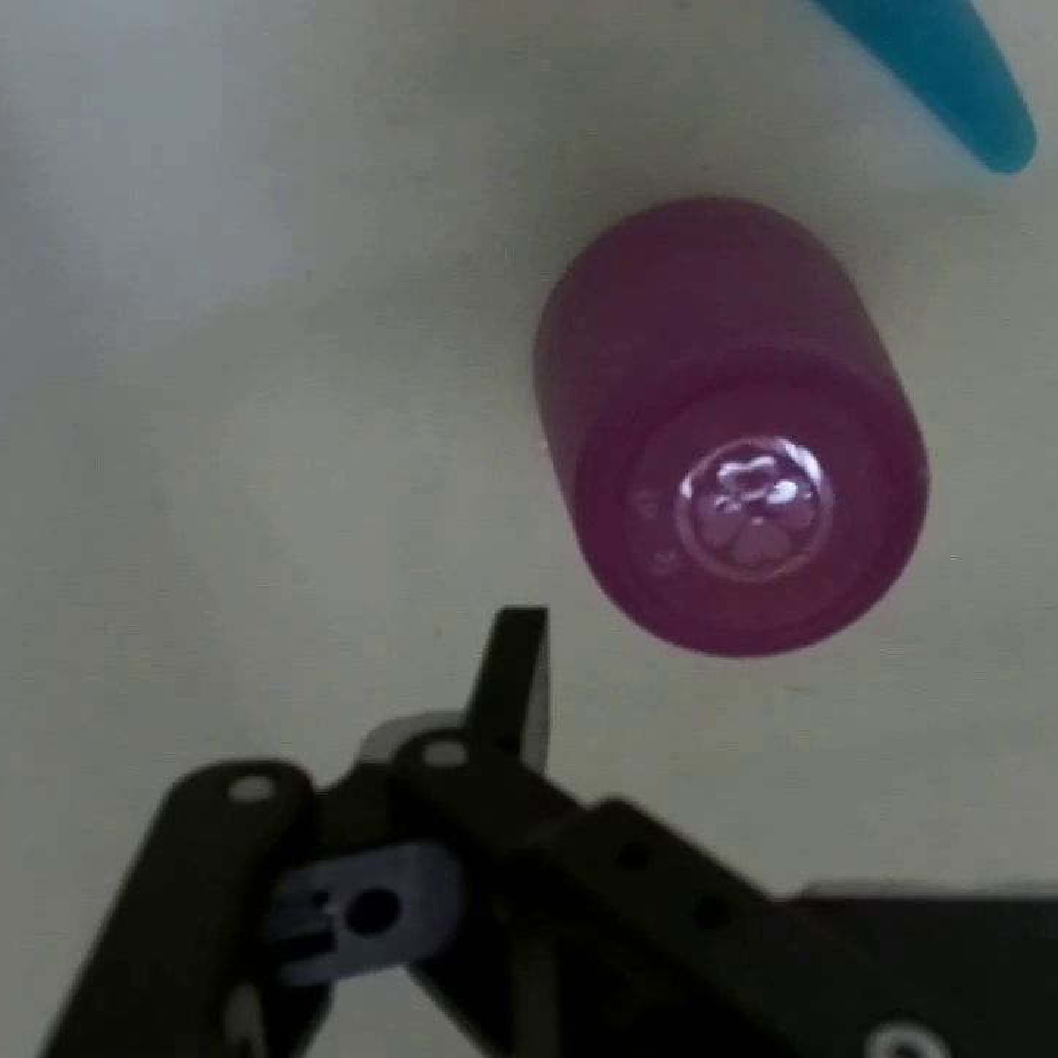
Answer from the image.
Prompt: Report the depth value at the purple cup @ (729, 420). Roughly is fine.
Response: It's about 0.15 m away.

Prompt: Let's figure out how wide the purple cup @ (729, 420) is. Roughly is fine.
Response: About 0.05 m.

